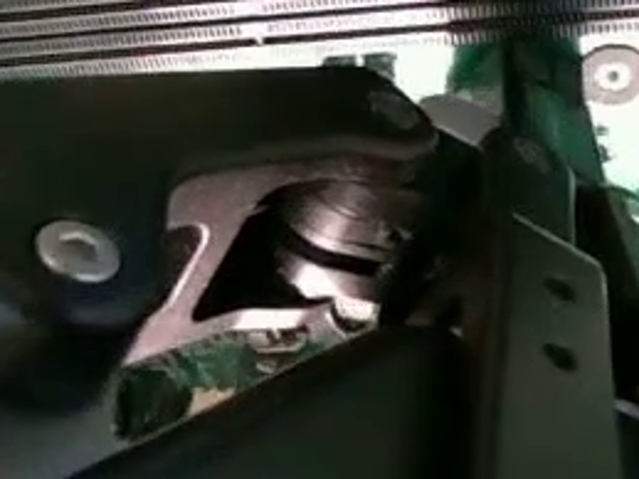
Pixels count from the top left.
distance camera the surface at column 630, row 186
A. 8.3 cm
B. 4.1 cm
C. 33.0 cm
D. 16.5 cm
D.
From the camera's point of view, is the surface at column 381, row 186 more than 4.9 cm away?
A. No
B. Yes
B.
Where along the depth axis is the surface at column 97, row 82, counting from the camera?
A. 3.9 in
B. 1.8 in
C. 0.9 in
A.
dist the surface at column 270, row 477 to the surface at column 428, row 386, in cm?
1.9 cm
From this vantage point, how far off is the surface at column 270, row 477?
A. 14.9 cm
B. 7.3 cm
B.
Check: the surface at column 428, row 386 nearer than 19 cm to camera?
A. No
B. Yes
B.
